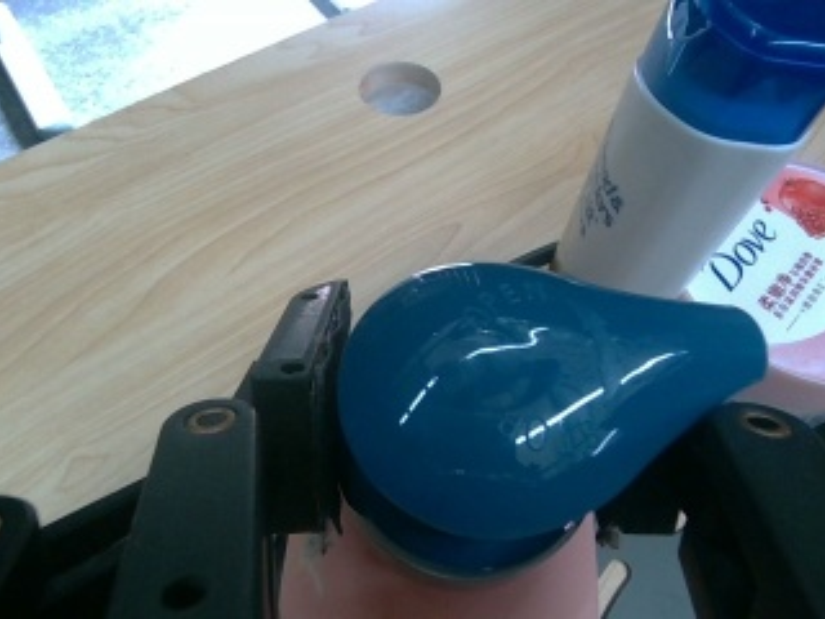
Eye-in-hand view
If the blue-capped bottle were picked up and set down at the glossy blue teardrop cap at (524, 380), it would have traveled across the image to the left.
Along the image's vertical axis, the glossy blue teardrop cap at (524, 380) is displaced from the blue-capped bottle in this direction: down.
